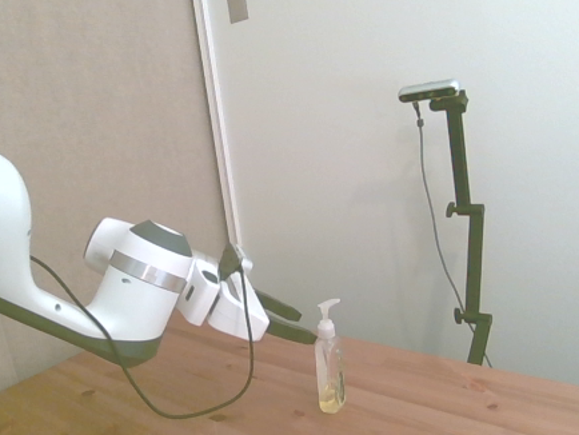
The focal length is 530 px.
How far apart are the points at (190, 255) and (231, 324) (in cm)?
11.2
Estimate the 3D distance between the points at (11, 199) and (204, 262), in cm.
31.1
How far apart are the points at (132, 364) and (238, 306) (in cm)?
15.3
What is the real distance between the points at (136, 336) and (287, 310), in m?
0.303
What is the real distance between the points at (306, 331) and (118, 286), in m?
0.293
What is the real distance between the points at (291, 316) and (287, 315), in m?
0.007
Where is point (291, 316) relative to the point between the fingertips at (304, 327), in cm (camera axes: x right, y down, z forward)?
-1.9, -1.2, 3.3
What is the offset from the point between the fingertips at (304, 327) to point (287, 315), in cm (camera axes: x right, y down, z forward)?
-2.6, -1.5, 3.1
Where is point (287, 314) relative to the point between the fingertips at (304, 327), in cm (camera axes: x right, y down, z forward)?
-2.6, -1.7, 3.0
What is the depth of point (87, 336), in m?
0.596
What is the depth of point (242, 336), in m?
0.706
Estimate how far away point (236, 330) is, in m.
0.702
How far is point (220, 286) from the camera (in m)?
0.726
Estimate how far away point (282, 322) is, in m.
0.761
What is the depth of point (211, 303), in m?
0.698
